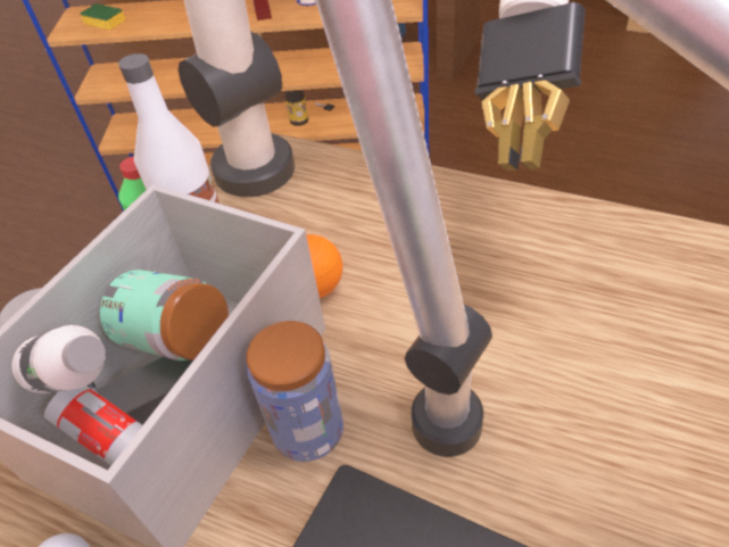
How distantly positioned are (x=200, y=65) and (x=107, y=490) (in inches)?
21.37

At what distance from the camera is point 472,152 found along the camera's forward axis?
2.195 m

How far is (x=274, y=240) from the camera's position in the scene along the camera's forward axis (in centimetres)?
70.0

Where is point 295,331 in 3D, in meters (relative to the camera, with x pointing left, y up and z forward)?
(0.065, -0.054, 0.611)

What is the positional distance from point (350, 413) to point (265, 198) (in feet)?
1.299

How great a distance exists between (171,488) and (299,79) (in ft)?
4.220

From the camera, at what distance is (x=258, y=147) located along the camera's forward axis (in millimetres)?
950

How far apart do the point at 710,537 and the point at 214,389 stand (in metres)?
0.484

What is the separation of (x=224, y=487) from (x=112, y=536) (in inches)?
4.49

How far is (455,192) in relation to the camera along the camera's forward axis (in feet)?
3.123

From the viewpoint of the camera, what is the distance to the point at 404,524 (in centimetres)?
61.7

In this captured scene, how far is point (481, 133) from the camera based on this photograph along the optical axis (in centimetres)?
226.5

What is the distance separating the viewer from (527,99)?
55.9cm

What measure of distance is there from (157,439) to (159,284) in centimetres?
18.0

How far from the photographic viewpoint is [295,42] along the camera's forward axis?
2.805 metres

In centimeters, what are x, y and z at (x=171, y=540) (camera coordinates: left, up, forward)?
(17.9, -24.8, 60.9)

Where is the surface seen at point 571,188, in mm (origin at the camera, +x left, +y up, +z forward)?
(-661, 273, 2034)

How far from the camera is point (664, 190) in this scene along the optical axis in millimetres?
1993
